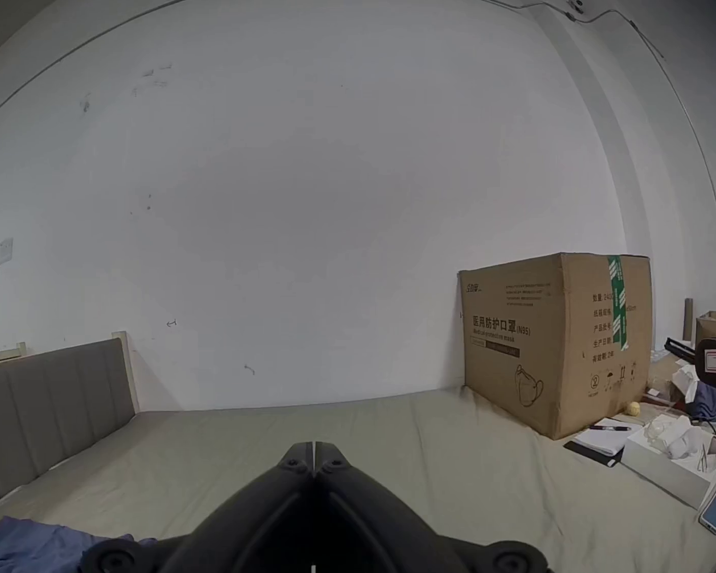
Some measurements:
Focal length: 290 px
depth of the spot at (x=464, y=273)
I need it in m. Answer in JSON.
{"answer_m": 1.197}

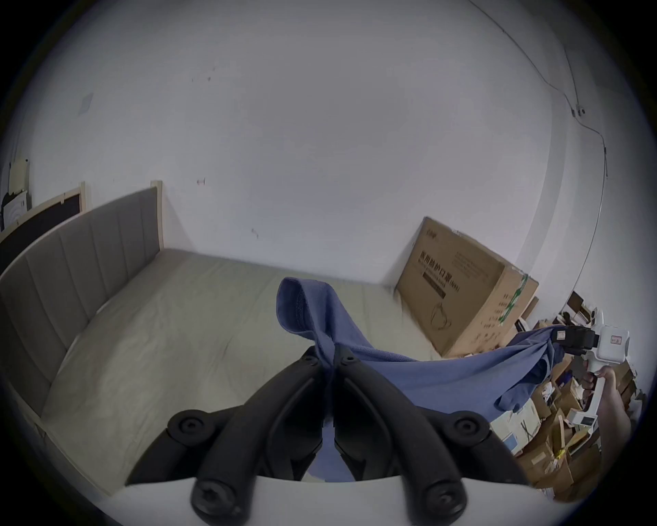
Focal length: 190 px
depth of the spot at (x=224, y=171)
I need it in m. Answer in JSON.
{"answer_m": 0.796}

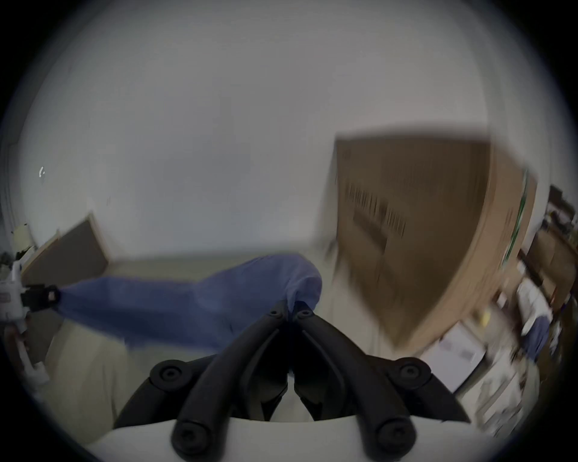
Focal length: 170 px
depth of the spot at (x=384, y=137)
I need it in m. Answer in JSON.
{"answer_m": 0.309}

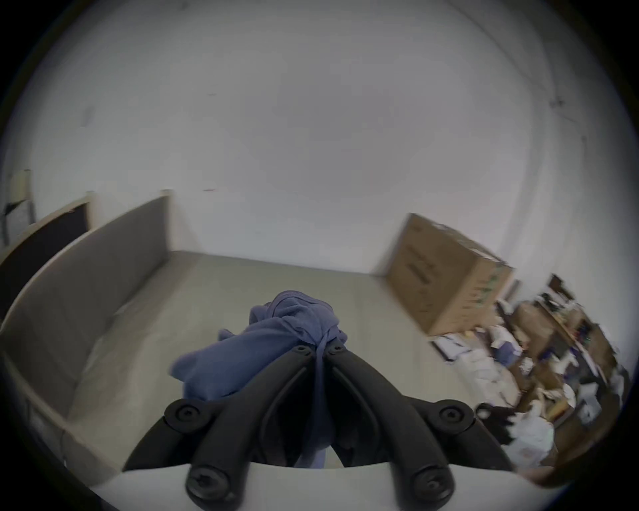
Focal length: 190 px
depth of the spot at (x=234, y=176)
I need it in m. Answer in JSON.
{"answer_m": 0.899}

